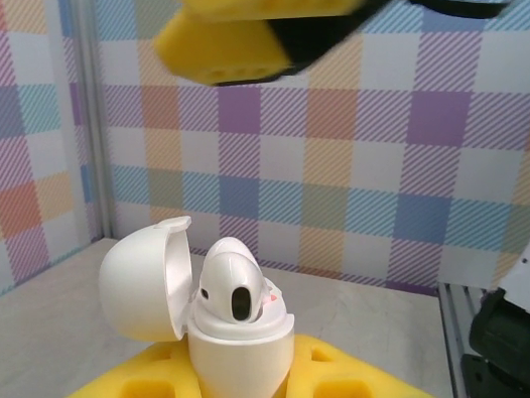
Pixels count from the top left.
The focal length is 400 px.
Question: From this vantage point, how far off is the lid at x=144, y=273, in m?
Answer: 0.067 meters, roughly.

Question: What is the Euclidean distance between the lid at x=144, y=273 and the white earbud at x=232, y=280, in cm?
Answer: Just about 1.5 centimeters.

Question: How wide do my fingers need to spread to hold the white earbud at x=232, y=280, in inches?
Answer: Close to 0.5 inches.

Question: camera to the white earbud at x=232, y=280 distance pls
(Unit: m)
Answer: I'd estimate 0.068 meters.

